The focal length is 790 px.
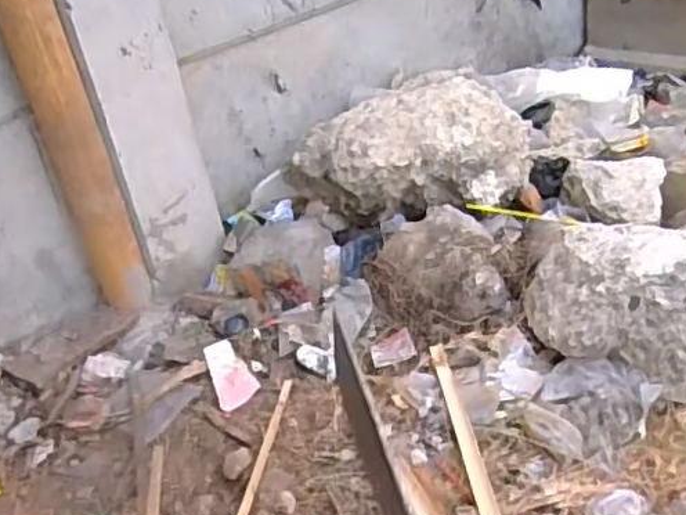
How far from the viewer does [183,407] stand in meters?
1.306

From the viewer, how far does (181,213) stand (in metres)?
1.563

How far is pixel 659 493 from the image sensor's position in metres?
1.042

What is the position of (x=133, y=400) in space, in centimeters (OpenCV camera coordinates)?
(-34.3, 23.5, 134.3)

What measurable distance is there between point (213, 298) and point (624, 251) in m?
0.785

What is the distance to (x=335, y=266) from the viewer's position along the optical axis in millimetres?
1539

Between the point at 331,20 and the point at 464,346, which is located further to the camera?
the point at 331,20

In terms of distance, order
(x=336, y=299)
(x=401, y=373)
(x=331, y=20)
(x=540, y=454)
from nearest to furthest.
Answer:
1. (x=540, y=454)
2. (x=401, y=373)
3. (x=336, y=299)
4. (x=331, y=20)

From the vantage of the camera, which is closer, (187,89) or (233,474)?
(233,474)

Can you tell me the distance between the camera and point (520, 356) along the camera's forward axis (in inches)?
49.84

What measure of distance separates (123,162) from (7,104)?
0.683 feet

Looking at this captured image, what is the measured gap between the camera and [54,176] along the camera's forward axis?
4.656ft

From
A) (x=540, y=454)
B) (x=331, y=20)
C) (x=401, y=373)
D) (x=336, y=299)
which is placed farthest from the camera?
(x=331, y=20)

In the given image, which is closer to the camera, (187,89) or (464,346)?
(464,346)

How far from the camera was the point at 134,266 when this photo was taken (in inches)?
59.99

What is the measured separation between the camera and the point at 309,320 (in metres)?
1.454

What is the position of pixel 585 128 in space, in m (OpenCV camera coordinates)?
(0.544, -0.289, 1.723)

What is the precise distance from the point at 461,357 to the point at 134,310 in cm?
63.6

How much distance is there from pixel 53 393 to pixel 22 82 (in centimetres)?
51.6

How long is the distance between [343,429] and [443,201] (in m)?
0.475

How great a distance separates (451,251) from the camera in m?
1.354

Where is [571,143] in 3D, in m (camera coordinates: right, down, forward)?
(0.496, -0.247, 1.669)

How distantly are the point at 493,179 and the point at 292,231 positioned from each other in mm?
410
